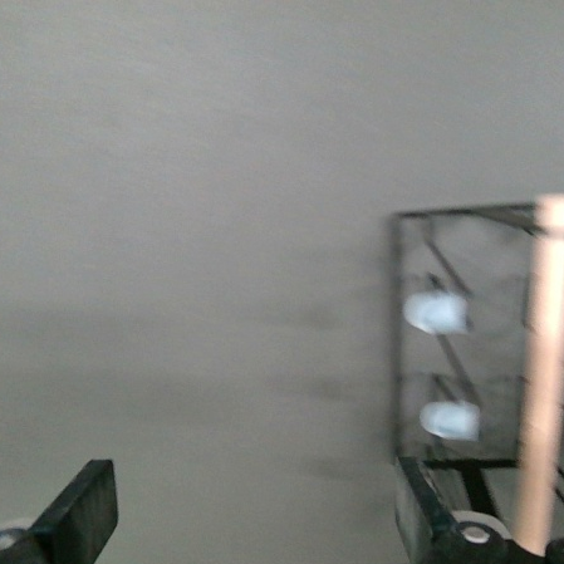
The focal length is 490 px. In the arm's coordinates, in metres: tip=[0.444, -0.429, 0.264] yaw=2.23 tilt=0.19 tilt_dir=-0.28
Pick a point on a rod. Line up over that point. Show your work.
Rod: pixel (558, 214)
Where the gripper would land: (323, 315)
Error right in the image: about 0.127 m
Error up in the image: about 0.089 m
Image right, in the arm's axes = (cos(yaw), sin(yaw)) = (cos(2.23), sin(2.23)) = (-0.612, 0.790)
Image up, in the arm's axes = (-sin(yaw), cos(yaw)) = (-0.790, -0.612)
Move = error right * image right + error up * image up = 0.127 * (-0.612, 0.790) + 0.089 * (-0.790, -0.612) = (-0.148, 0.046) m
Target = tip + move = (0.444, -0.429) + (-0.148, 0.046) = (0.296, -0.383) m
Distance to move = sqrt((-0.148)^2 + 0.046^2) = 0.155 m
Lined up to begin with (within 0.02 m)? 0.155 >= 0.02, so no
